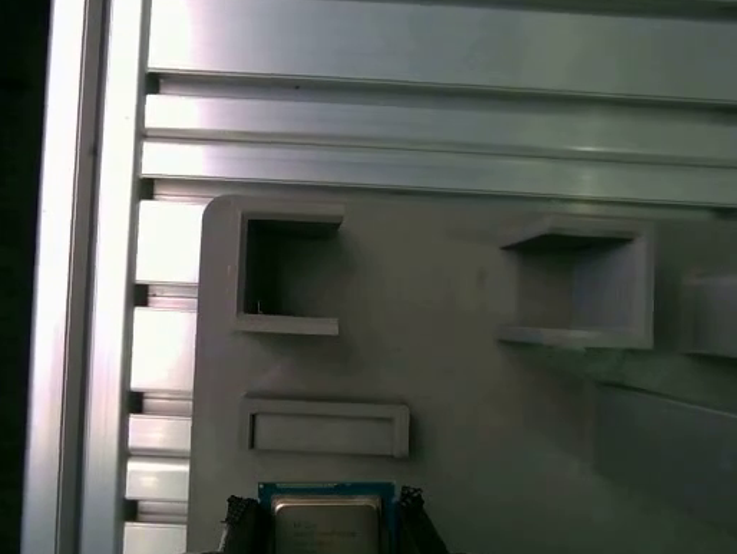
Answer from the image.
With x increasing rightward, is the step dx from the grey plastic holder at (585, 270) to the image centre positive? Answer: no
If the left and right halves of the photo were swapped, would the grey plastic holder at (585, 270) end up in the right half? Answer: no
